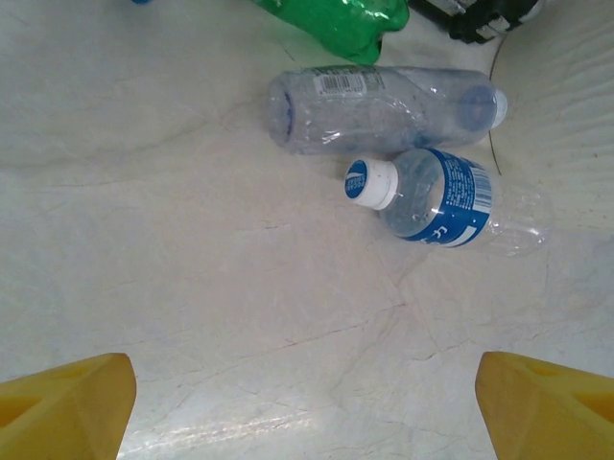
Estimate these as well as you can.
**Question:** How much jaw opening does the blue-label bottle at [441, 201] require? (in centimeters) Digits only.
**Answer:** 6

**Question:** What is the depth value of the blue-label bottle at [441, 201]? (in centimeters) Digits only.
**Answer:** 23

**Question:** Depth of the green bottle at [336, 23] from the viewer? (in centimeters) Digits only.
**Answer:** 22

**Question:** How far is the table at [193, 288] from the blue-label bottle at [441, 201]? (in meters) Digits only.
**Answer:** 0.16

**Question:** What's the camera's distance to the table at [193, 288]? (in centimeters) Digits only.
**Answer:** 22

